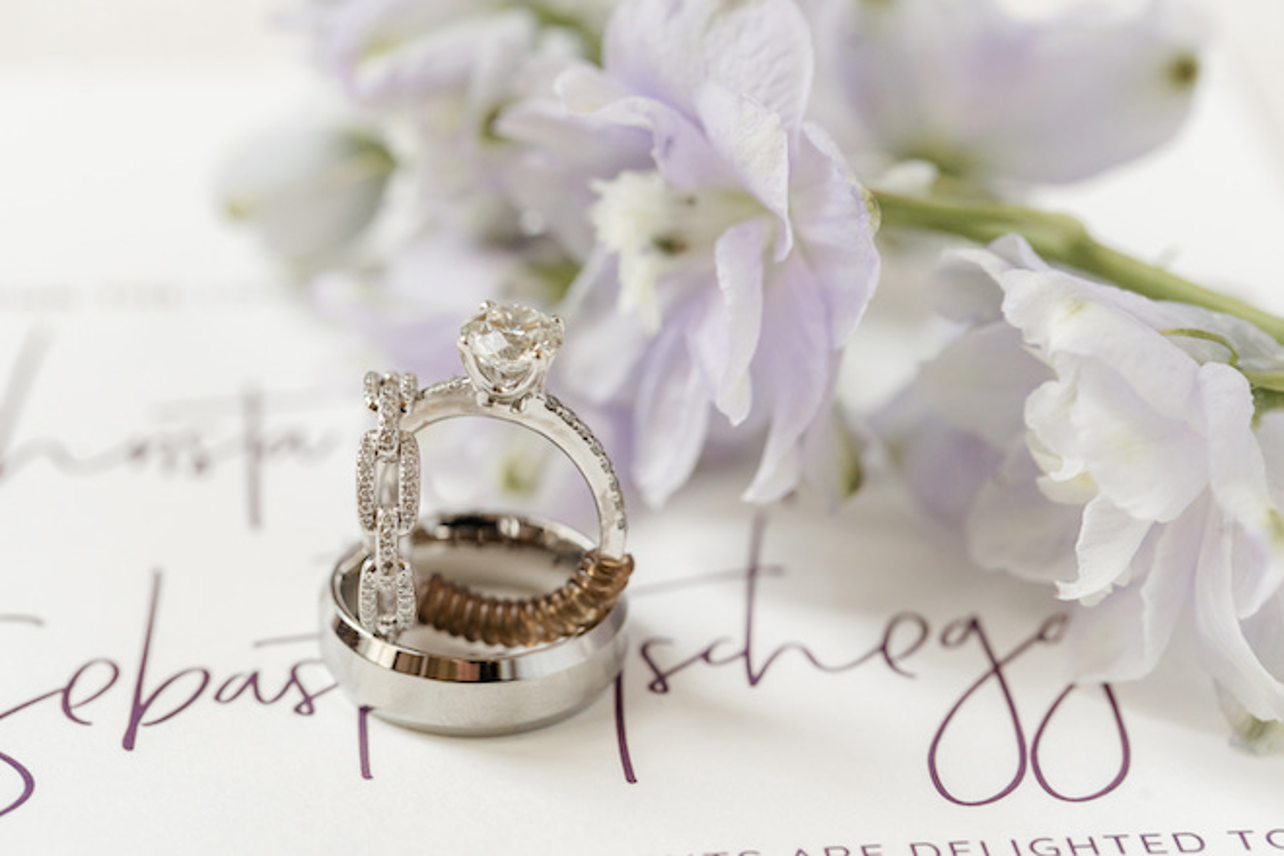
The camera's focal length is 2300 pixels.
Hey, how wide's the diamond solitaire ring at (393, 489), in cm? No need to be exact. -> 2 cm
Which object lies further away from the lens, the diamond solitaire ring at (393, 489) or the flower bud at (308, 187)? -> The flower bud
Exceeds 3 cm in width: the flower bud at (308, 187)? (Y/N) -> N
